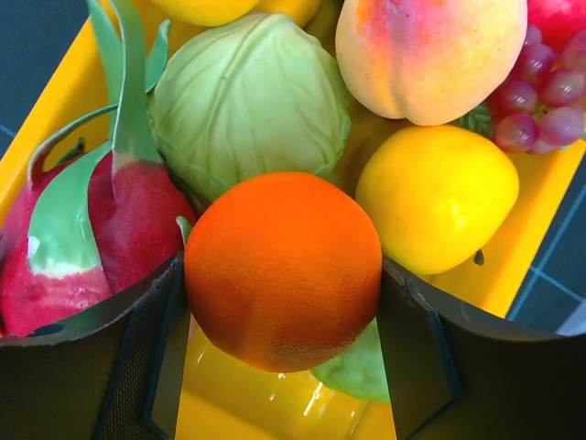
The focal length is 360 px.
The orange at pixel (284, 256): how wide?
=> about 0.066 m
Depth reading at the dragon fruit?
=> about 0.128 m
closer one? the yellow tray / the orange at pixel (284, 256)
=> the orange
